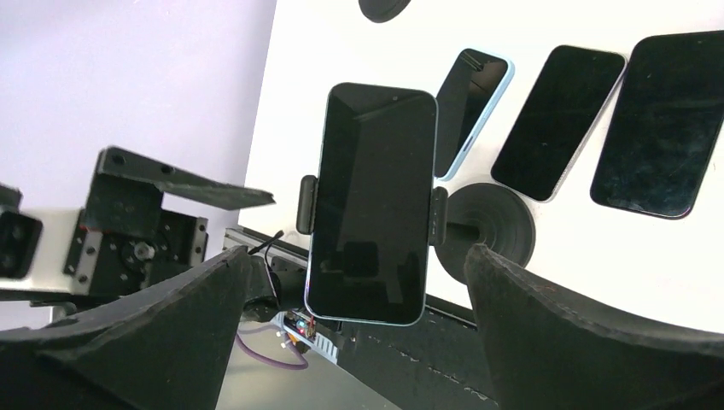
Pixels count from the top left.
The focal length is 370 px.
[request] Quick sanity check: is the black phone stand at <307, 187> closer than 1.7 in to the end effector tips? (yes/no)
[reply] no
